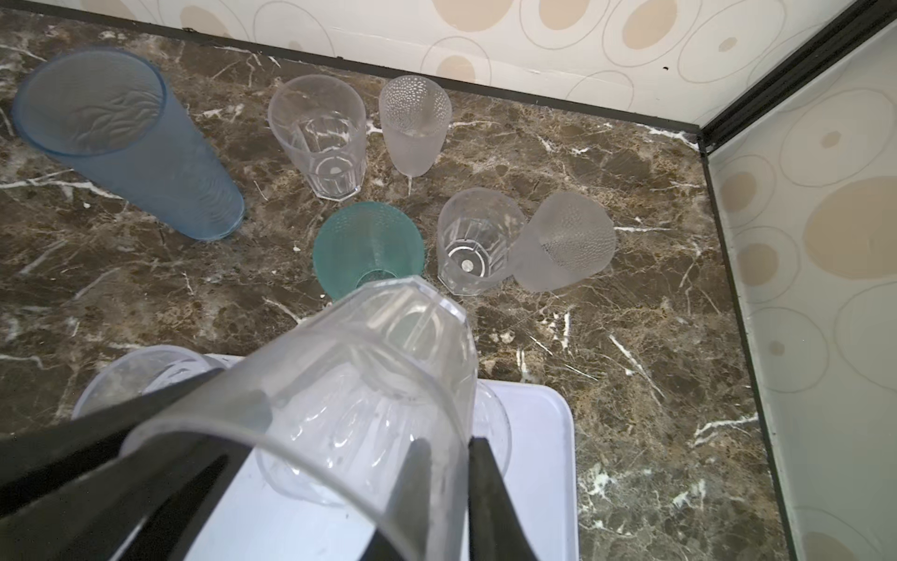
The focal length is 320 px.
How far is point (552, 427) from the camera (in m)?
0.321
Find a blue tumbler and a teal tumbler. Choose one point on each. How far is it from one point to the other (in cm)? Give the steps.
Blue tumbler: at (98, 110), depth ≈ 23.2 cm
Teal tumbler: at (378, 230), depth ≈ 24.2 cm
Difference across the image ≈ 22.1 cm
Depth difference = 24.2 - 23.2 = 1.0 cm
Distance = √(difference across the image² + depth difference²) = √(22.1² + 1.0²) = 22.1 cm
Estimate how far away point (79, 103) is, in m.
0.221
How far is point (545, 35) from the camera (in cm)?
40.9
